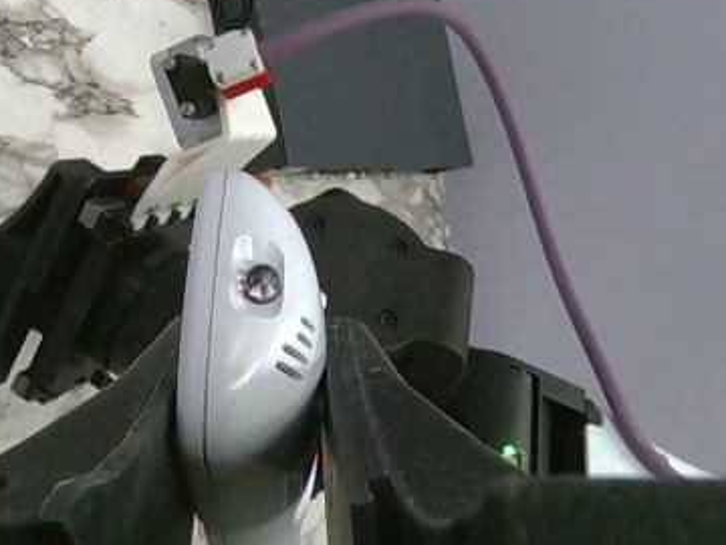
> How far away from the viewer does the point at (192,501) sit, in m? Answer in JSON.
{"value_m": 0.119}
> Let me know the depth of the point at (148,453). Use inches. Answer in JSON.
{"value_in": 3.4}
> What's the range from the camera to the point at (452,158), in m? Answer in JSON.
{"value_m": 0.915}
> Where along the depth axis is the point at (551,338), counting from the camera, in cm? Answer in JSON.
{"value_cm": 95.7}
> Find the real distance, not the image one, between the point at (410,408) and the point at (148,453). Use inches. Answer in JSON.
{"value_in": 1.3}
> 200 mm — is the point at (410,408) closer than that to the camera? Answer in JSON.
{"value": true}
